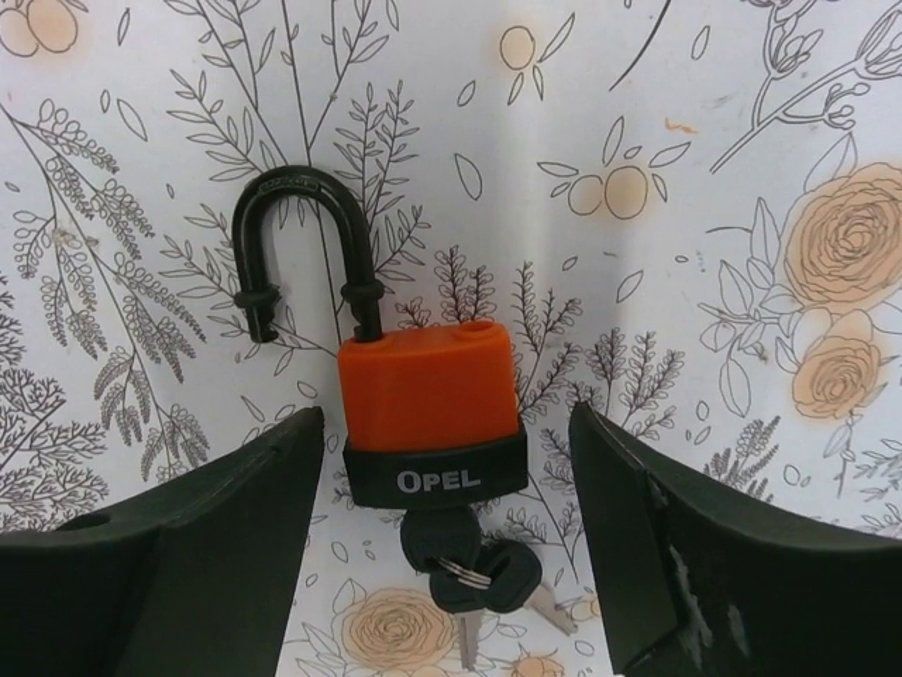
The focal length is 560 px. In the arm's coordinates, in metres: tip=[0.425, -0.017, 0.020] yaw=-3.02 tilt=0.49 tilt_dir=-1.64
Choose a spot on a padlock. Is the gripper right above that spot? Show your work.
Padlock: at (437, 433)
Spot straight below the gripper: (446, 415)
Gap right in the image: about -0.003 m
Gap up in the image: about 0.004 m
Image right, in the arm's axes = (cos(yaw), sin(yaw)) = (cos(-3.02), sin(-3.02)) = (-0.993, -0.121)
Image up, in the arm's axes = (-sin(yaw), cos(yaw)) = (0.121, -0.993)
Move = gap right * image right + gap up * image up = -0.003 * (-0.993, -0.121) + 0.004 * (0.121, -0.993) = (0.003, -0.004) m
Goal = tip + move = (0.425, -0.017) + (0.003, -0.004) = (0.428, -0.021) m
Distance to move = sqrt(0.003^2 + (-0.004)^2) = 0.005 m
Lined up (within 0.02 m)? 0.005 < 0.02, so yes
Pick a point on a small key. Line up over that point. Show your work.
Small key: at (509, 563)
Spot straight below the gripper: (446, 415)
Gap right in the image: about 0.019 m
Gap up in the image: about -0.053 m
Image right, in the arm's axes = (cos(yaw), sin(yaw)) = (cos(-3.02), sin(-3.02)) = (-0.993, -0.121)
Image up, in the arm's axes = (-sin(yaw), cos(yaw)) = (0.121, -0.993)
Move = gap right * image right + gap up * image up = 0.019 * (-0.993, -0.121) + (-0.053) * (0.121, -0.993) = (-0.025, 0.050) m
Goal = tip + move = (0.425, -0.017) + (-0.025, 0.050) = (0.400, 0.033) m
Distance to move = sqrt((-0.025)^2 + 0.050^2) = 0.056 m
Lined up to begin with (within 0.02 m)? 0.056 >= 0.02, so no
